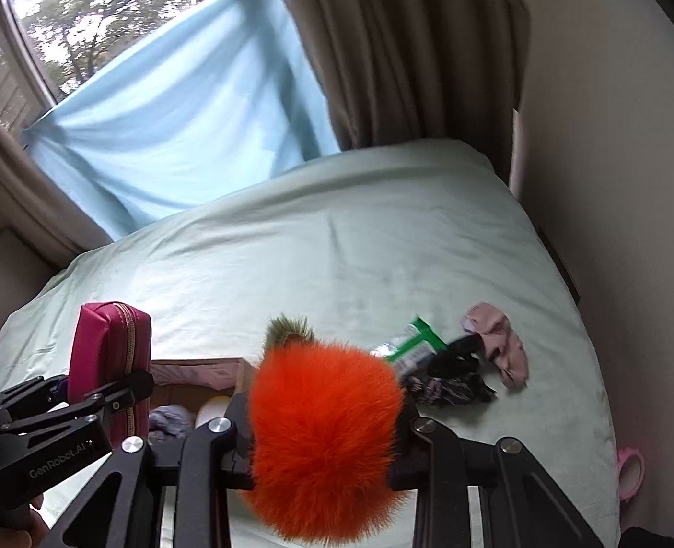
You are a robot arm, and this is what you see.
the surface at x=360, y=225–the pale green bed sheet at pixel x=319, y=265 distance: 11.9 centimeters
